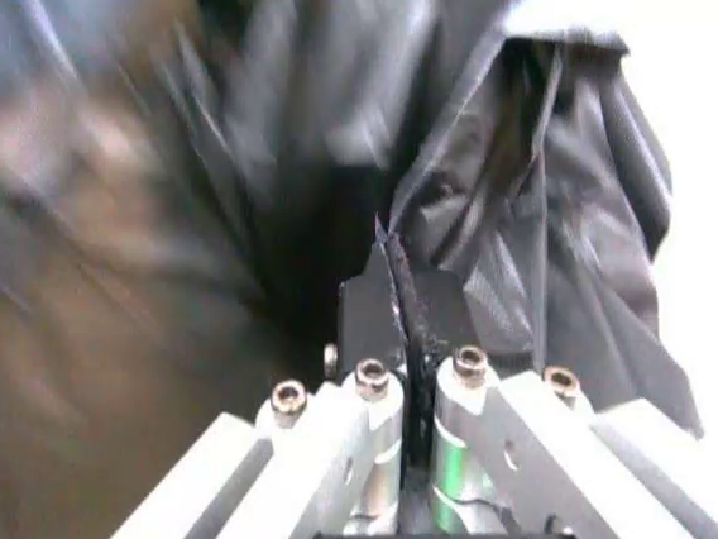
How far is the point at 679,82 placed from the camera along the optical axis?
0.23m

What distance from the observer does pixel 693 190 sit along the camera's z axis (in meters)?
0.25

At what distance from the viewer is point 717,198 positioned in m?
0.25

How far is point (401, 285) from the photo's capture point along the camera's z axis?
105 millimetres

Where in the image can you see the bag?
[541,192]

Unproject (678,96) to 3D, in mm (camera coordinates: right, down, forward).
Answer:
(181, -74, 235)

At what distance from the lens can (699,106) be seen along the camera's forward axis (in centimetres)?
23.6

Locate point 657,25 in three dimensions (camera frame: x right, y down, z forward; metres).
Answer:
(0.162, -0.099, 0.224)

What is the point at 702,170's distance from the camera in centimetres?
24.8

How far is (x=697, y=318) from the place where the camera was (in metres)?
0.28

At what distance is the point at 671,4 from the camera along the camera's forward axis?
0.721ft
